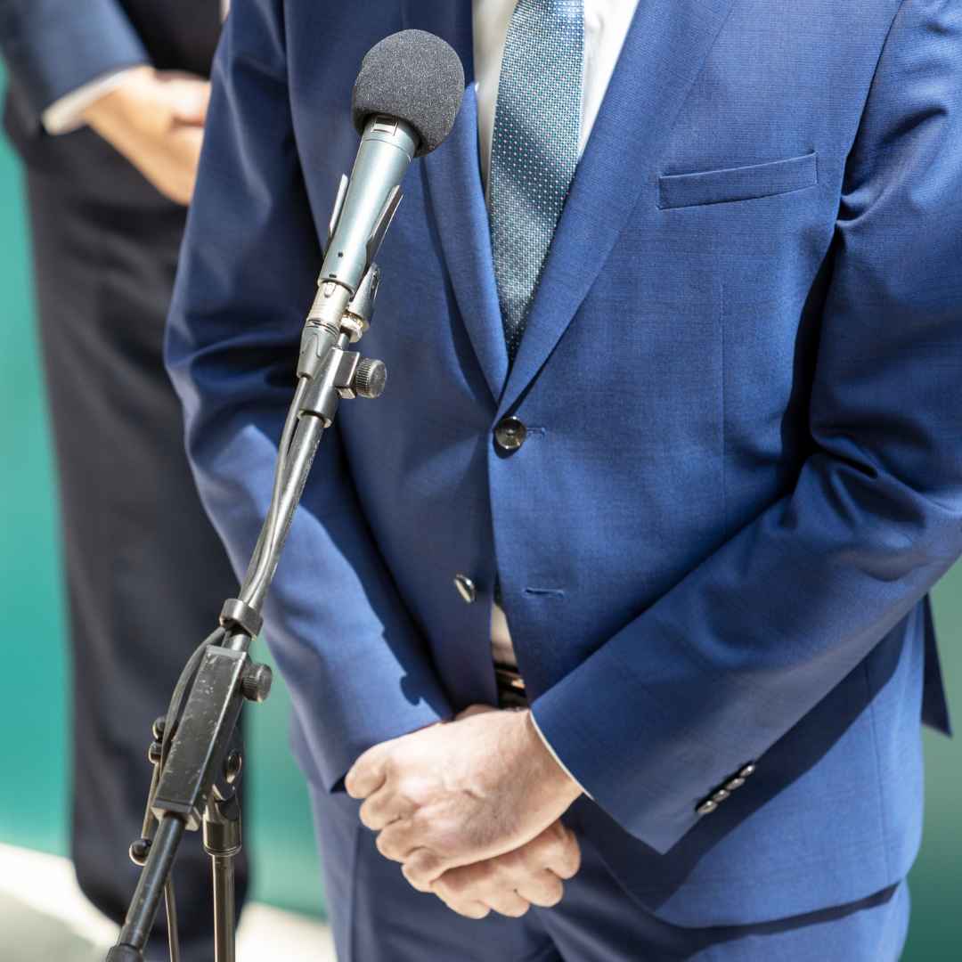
### Estimate how far from the lens the black foam microphone windscreen is. Use cm. Number only.
94.3

### Estimate how far from the lens the jacket breast pocket is. Use cm. Number only.
109.1

### Estimate how far from the lens the silver microphone body is. Use cm. Number only.
91.7

### Estimate how far from the lens the microphone is. Use cm. Number only.
94.1

### Estimate how far from the lens pixel (x=780, y=652) is. Use cm. Number only.
110.4

